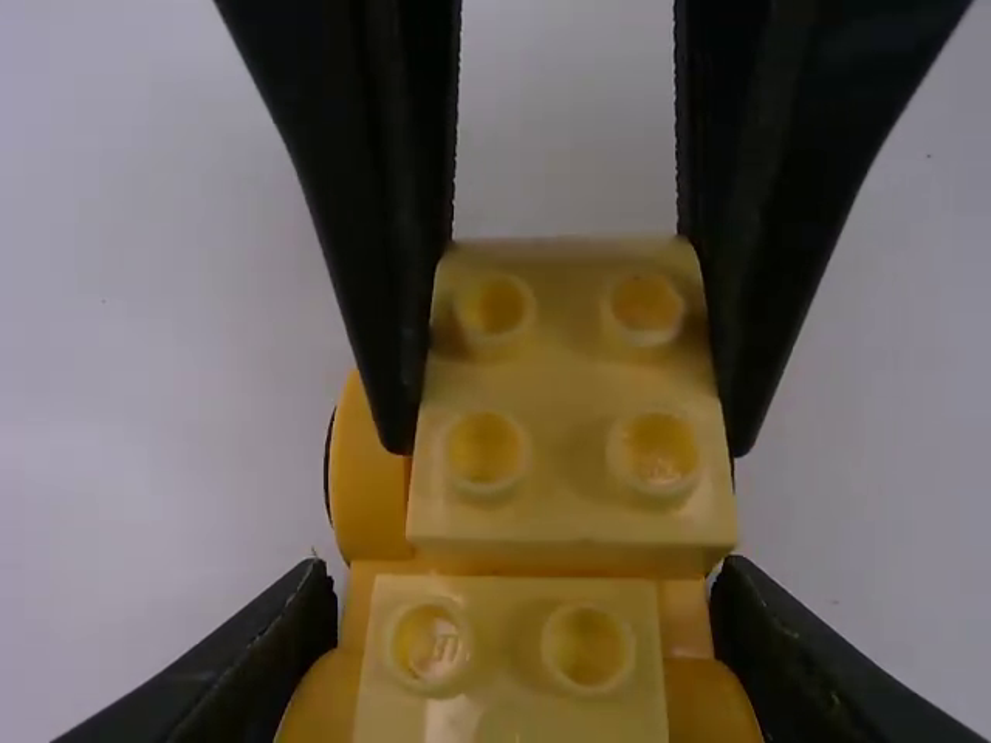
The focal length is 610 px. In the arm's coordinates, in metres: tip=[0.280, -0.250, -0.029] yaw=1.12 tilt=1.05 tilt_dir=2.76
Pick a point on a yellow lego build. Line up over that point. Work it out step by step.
Yellow lego build: pixel (504, 717)
Going straight down, the gripper lands at: (511, 596)
Error right in the picture ≈ 0.002 m
Error up in the picture ≈ -0.019 m
Picture right, in the arm's axes = (cos(yaw), sin(yaw)) = (cos(1.12), sin(1.12)) = (0.436, 0.900)
Picture up, in the arm's axes = (-sin(yaw), cos(yaw)) = (-0.900, 0.436)
Move = error right × picture right + error up × picture up = 0.002 × (0.436, 0.900) + (-0.019) × (-0.900, 0.436) = (0.018, -0.006) m
New position = tip + move = (0.280, -0.250) + (0.018, -0.006) = (0.298, -0.256) m
Length of the move = √(0.018² + (-0.006)²) = 0.019 m
Lined up to begin with (within 0.02 m)? 0.019 < 0.02, so yes
